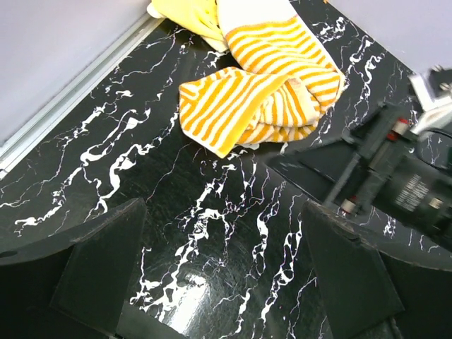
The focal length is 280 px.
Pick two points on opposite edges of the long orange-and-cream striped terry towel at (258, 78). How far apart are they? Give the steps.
Physical size ≈ 23.5 cm
Opposite edges: (201, 78), (344, 78)
Size in pixels = 344 - 201 = 143 px
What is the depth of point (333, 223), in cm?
11.0
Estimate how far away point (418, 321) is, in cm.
6.4
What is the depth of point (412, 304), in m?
0.06
